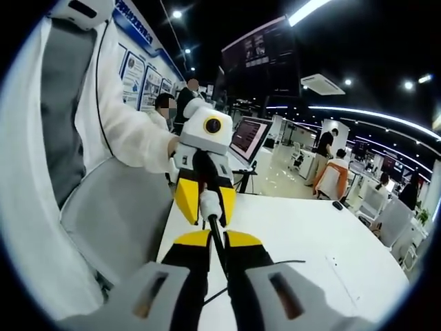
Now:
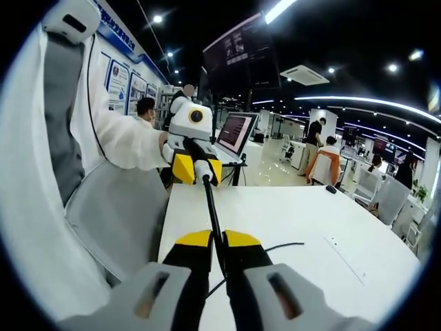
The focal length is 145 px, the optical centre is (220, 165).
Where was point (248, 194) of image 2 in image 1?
[255, 203]
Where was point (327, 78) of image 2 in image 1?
[343, 90]
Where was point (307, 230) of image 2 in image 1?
[310, 248]
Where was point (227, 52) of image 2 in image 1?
[246, 54]
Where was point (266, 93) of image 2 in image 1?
[281, 99]
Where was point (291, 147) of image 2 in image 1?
[301, 156]
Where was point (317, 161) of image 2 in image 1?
[325, 173]
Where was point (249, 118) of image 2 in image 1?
[264, 126]
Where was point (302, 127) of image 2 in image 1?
[314, 136]
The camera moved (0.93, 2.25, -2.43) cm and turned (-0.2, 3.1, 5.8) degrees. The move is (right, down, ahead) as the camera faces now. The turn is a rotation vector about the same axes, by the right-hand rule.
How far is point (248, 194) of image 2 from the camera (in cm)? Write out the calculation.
Match in image 1: (255, 203)
Lens distortion: small
Corrected for the turn = (255, 203) rotated by (0.2, -3.1, -5.8) degrees = (250, 199)
Parallax in y = 199 - 194 = 5 px, too small to triangulate
Depth ≈ 70.5 cm
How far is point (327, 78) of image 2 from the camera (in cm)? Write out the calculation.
Match in image 1: (343, 90)
Lens distortion: too large to triangulate
Depth ≈ 214.8 cm
